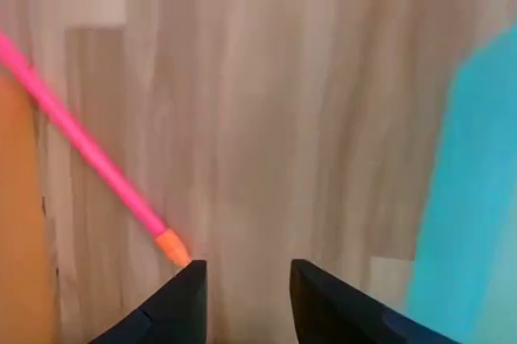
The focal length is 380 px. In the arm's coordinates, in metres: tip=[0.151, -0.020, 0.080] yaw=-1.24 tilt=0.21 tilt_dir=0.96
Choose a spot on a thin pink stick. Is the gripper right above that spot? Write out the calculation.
Thin pink stick: at (1, 46)
Where the gripper would land: (260, 212)
Offset right in the picture ≈ -0.136 m
Offset up in the picture ≈ 0.086 m
Picture right, in the arm's axes = (cos(yaw), sin(yaw)) = (cos(-1.24), sin(-1.24)) = (0.325, -0.946)
Picture up, in the arm's axes = (-sin(yaw), cos(yaw)) = (0.946, 0.325)
Move = offset right · picture right + offset up · picture up = -0.136 · (0.325, -0.946) + 0.086 · (0.946, 0.325) = (0.037, 0.157) m
New position = tip + move = (0.151, -0.020) + (0.037, 0.157) = (0.188, 0.137) m
Distance to move = √(0.037² + 0.157²) = 0.161 m
Lined up (within 0.02 m)? 0.161 ≥ 0.02, so no
